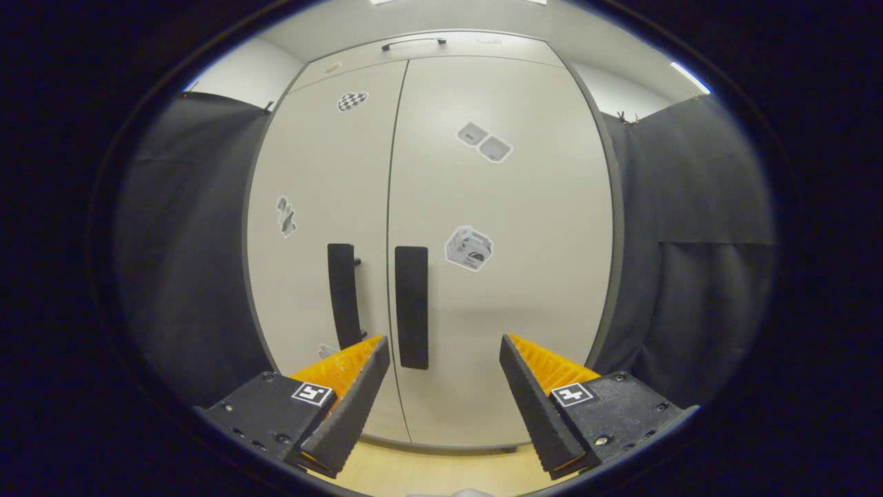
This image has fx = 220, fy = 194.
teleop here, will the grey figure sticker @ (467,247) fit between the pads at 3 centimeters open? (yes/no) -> no
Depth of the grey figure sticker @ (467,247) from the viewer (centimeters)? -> It's roughly 22.2 centimeters from the lens.
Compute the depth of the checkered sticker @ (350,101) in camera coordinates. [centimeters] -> Approximately 22.0 centimeters.
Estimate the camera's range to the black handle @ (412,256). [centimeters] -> About 20.3 centimeters.
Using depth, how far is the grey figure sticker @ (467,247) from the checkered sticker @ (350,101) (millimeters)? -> About 283 millimeters, straight-line.
